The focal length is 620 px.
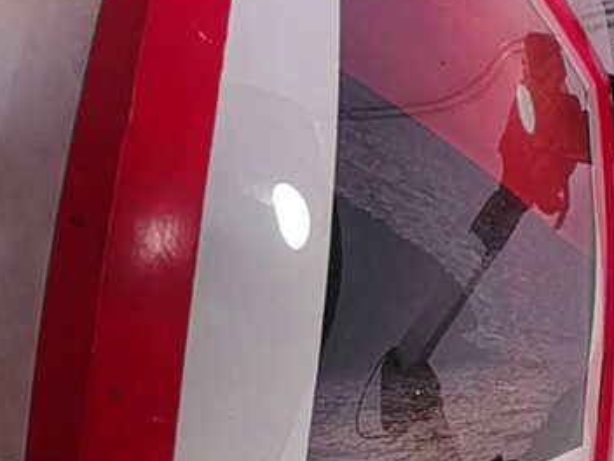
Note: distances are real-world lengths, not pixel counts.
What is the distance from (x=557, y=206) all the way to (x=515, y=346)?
4.16 inches

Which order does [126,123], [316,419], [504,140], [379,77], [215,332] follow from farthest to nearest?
[504,140], [379,77], [316,419], [215,332], [126,123]

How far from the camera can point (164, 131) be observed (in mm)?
110

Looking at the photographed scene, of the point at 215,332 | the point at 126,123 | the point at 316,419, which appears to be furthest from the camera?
the point at 316,419

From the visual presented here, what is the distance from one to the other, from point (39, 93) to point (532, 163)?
262 mm

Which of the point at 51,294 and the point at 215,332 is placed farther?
the point at 215,332

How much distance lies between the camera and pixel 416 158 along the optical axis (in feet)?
0.686

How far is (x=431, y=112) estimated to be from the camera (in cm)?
22.2

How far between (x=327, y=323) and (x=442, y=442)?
80mm

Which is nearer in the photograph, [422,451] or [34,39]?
[34,39]

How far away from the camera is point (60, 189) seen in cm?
11.0

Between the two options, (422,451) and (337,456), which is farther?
(422,451)

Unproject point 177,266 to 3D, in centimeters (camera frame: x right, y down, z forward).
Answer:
(-2.3, 0.6, 10.9)

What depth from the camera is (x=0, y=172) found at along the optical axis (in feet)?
0.330

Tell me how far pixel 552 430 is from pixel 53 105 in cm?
29.8

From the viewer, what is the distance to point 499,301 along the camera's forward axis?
0.257 m

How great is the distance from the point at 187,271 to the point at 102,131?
0.030m

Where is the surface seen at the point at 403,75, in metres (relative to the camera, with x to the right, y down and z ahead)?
(0.034, -0.053, 0.207)

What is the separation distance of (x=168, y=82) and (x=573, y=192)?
0.319 m

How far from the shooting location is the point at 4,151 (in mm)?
101

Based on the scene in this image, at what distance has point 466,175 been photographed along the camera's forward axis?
0.240m

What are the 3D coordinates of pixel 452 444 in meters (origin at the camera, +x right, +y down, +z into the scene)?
(0.054, 0.078, 0.213)

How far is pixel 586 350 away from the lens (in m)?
0.371
